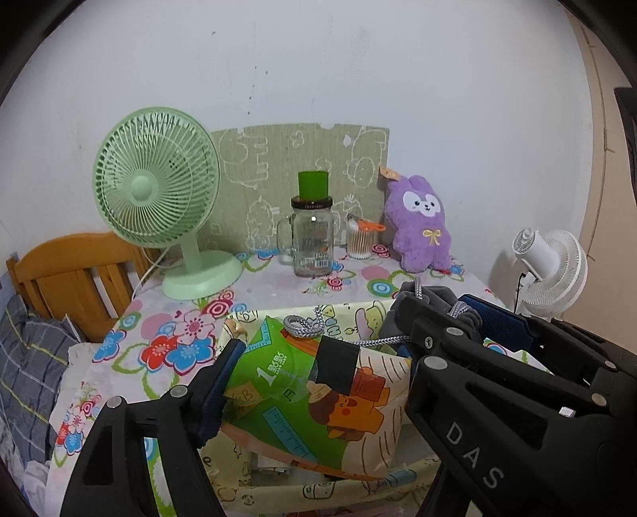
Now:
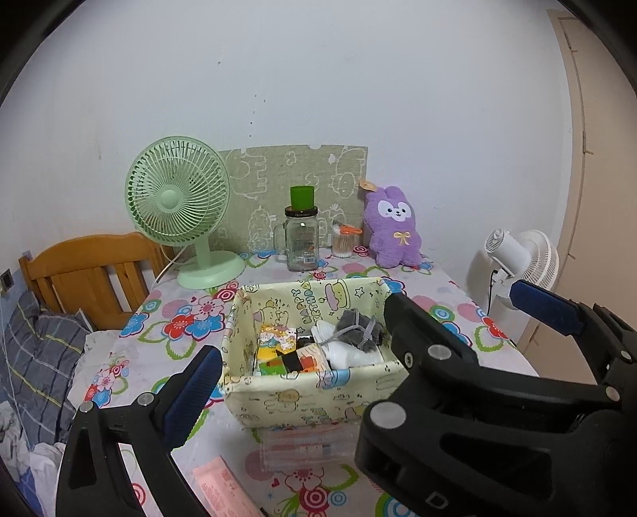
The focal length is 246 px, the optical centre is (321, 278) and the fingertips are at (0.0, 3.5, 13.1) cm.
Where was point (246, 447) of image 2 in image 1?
out of view
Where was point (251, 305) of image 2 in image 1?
[247, 338]
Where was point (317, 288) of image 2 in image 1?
[344, 316]
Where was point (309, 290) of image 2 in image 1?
[332, 319]
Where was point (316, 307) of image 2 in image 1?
[341, 339]
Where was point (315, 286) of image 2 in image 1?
[341, 312]
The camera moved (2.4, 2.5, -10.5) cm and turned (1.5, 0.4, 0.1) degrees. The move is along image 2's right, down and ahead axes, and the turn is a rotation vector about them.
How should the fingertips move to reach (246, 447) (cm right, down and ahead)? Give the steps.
Match in image 1: out of view, so can't triangulate
Depth ≈ 20.9 cm
Right of the camera ≈ -8.1 cm
Down from the camera ≈ 18.2 cm
From the fingertips = (right, down, depth) − fingertips = (-8.1, 18.2, 20.9) − (0.0, 3.5, 13.1) = (-8.1, 14.7, 7.8) cm
Is that point where the fingertips would close? no
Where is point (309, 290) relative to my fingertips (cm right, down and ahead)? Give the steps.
Match in image 1: (332, 319)
Lens distortion: small
Without the rotation = (332, 319) rotated by (-1.5, -0.4, -0.1) degrees = (330, 326)
Parallax in y = 326 − 290 = 36 px
Pixels from centre = 326 − 278 = 48 px
Depth = (focal length × move down − pixels from centre × move ahead) ÷ parallax = (246 × 2.5 − 48 × (-10.5)) ÷ 36 = (615 − (-504)) ÷ 36 = 1119 ÷ 36 = 31.1 cm
Right of the camera = (x − centre x) × depth ÷ focal length = (309 − 321) × 31.1 ÷ 246 = -1.5 cm
Down from the camera = (y − centre y) × depth ÷ focal length = (290 − 278) × 31.1 ÷ 246 = 1.5 cm
From the fingertips = (right, down, depth) − fingertips = (-1.5, 1.5, 31.1) − (0.0, 3.5, 13.1) = (-1.5, -2.0, 18.0) cm
Is that point where the fingertips would close? no
